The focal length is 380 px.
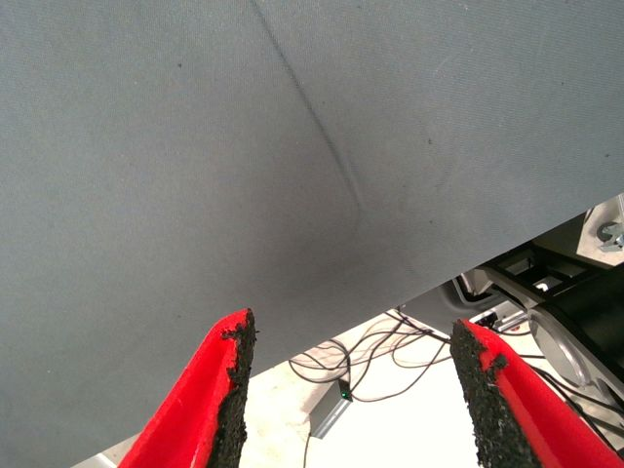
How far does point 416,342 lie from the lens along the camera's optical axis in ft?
4.162

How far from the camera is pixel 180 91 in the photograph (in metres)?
0.178

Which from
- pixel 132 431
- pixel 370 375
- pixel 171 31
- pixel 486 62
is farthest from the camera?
pixel 370 375

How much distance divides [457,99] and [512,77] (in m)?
0.030

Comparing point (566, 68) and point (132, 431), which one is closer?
point (566, 68)

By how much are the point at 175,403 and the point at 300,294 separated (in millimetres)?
160

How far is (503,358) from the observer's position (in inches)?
3.05

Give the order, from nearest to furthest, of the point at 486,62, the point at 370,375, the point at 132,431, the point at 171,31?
1. the point at 171,31
2. the point at 486,62
3. the point at 132,431
4. the point at 370,375

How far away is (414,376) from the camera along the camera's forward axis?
1.327 meters

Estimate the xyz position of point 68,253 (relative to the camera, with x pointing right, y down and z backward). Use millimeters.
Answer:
(-133, 8, -200)

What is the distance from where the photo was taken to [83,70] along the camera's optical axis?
0.170 m

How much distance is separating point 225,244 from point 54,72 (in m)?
0.111

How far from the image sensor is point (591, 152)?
8.43 inches

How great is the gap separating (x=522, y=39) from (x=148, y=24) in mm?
178

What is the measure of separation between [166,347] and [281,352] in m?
0.070

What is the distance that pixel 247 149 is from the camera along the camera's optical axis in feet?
0.629

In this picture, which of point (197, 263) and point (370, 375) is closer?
point (197, 263)

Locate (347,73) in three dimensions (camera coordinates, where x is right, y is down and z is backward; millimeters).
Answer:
(14, -80, -183)

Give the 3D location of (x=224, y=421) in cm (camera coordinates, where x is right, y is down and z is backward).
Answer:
(-1.7, 3.3, -6.8)

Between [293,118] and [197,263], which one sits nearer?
[293,118]

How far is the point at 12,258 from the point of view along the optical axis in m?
0.198

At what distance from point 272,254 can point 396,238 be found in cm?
7.2

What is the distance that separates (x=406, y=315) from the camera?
907 mm
